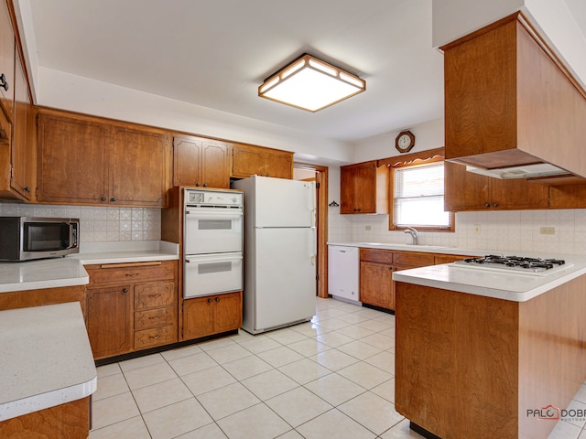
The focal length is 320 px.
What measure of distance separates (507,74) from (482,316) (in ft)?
3.83

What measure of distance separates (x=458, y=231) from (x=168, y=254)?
340cm

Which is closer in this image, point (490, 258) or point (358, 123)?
point (490, 258)

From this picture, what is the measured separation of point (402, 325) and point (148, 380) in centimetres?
196

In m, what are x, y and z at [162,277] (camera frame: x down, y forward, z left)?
(0.55, 2.99, 1.24)

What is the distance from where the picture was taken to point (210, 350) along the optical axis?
3.01 m

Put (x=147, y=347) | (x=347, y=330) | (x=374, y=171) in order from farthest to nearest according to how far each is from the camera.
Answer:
(x=374, y=171)
(x=347, y=330)
(x=147, y=347)

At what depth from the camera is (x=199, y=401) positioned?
2152 millimetres

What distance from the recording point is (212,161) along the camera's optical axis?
355 centimetres

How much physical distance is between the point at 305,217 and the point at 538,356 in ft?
8.51

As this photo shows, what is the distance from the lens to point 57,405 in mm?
655

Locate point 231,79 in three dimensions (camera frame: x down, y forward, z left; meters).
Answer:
(-1.27, 2.86, 0.56)

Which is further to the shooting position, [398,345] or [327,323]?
[327,323]

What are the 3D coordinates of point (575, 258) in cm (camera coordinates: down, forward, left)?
(33, 265, -237)

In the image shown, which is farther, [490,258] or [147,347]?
[147,347]

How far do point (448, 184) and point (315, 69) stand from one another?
224 centimetres

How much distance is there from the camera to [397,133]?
176 inches

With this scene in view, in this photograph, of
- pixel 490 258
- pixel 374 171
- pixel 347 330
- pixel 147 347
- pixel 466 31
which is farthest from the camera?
pixel 374 171

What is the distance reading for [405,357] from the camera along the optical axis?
6.07 feet

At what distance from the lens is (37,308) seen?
139cm

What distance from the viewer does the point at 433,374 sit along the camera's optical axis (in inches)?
67.5

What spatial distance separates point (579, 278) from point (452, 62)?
180 cm

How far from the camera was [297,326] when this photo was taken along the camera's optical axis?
12.1ft
